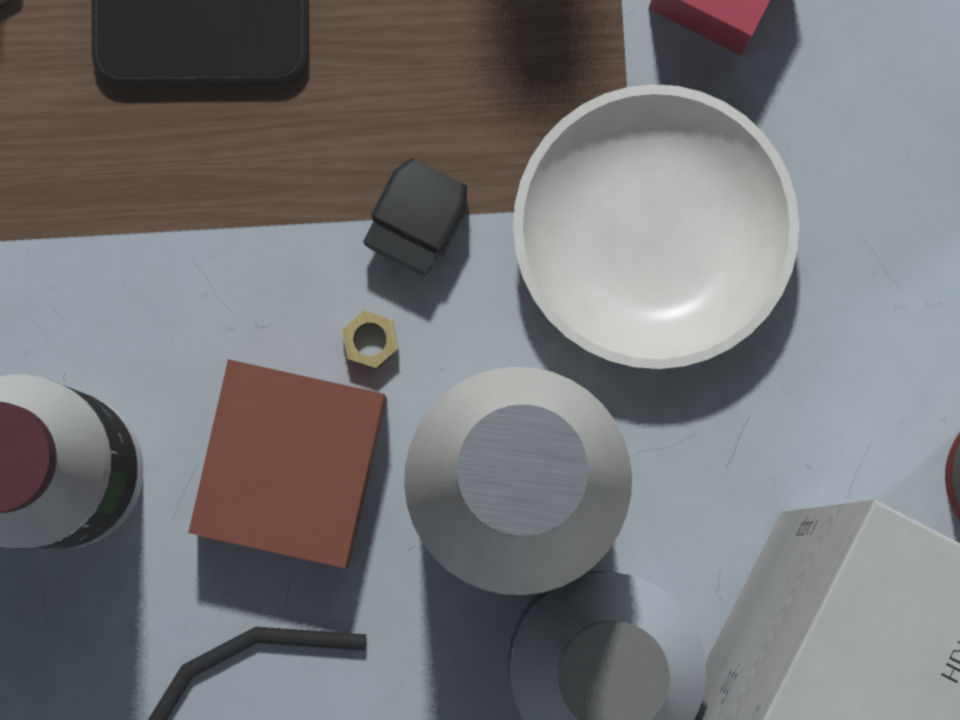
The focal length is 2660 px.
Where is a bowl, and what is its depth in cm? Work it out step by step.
Pixel: (656, 226)
Opposite edges: (555, 126), (756, 327)
Size in pixels = √((756 − 555)² + (327 − 126)²) = 284 px
True size ≈ 8.8 cm
Distance = focal length × true size ÷ size in pixels = 2660 × 8.8 ÷ 284 = 82.4 cm
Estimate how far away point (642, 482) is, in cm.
83.6
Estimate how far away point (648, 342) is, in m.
0.827
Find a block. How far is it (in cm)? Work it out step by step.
Pixel: (288, 464)
Opposite edges: (268, 550), (307, 377)
Size in pixels = √((307 − 268)² + (550 − 377)²) = 177 px
True size ≈ 5.4 cm
Distance = focal length × true size ÷ size in pixels = 2660 × 5.4 ÷ 177 = 81.2 cm
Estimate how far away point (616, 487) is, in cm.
68.5
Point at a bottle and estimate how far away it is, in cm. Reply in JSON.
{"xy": [518, 480], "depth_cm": 60.5}
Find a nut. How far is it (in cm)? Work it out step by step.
Pixel: (362, 322)
Opposite edges: (364, 310), (376, 369)
Size in pixels = √((376 − 364)² + (369 − 310)²) = 60 px
True size ≈ 1.9 cm
Distance = focal length × true size ÷ size in pixels = 2660 × 1.9 ÷ 60 = 84.2 cm
